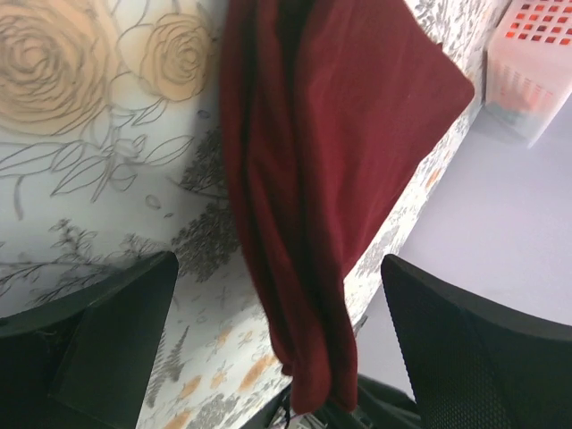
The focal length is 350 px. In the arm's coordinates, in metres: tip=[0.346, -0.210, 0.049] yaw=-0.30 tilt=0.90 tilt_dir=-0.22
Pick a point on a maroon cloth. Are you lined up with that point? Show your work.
Maroon cloth: pixel (340, 94)
Going straight down, the gripper lands at: (275, 260)
Error right in the image ~ 0.065 m
Error up in the image ~ 0.044 m
Image right, in the arm's axes = (cos(yaw), sin(yaw)) = (cos(-0.30), sin(-0.30)) = (0.955, -0.296)
Image up, in the arm's axes = (-sin(yaw), cos(yaw)) = (0.296, 0.955)
Move = error right * image right + error up * image up = 0.065 * (0.955, -0.296) + 0.044 * (0.296, 0.955) = (0.075, 0.023) m
Goal = tip + move = (0.346, -0.210) + (0.075, 0.023) = (0.421, -0.187) m
Length of the move = sqrt(0.075**2 + 0.023**2) = 0.078 m
Lined up (within 0.02 m)? 0.078 >= 0.02, so no
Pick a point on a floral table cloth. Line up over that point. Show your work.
Floral table cloth: pixel (112, 176)
Going straight down, the gripper lands at: (275, 260)
Error right in the image ~ -0.035 m
Error up in the image ~ 0.050 m
Image right, in the arm's axes = (cos(yaw), sin(yaw)) = (cos(-0.30), sin(-0.30)) = (0.955, -0.296)
Image up, in the arm's axes = (-sin(yaw), cos(yaw)) = (0.296, 0.955)
Move = error right * image right + error up * image up = -0.035 * (0.955, -0.296) + 0.050 * (0.296, 0.955) = (-0.019, 0.058) m
Goal = tip + move = (0.346, -0.210) + (-0.019, 0.058) = (0.327, -0.152) m
Length of the move = sqrt((-0.019)**2 + 0.058**2) = 0.061 m
Lined up before moving (within 0.02 m)? 0.061 >= 0.02, so no
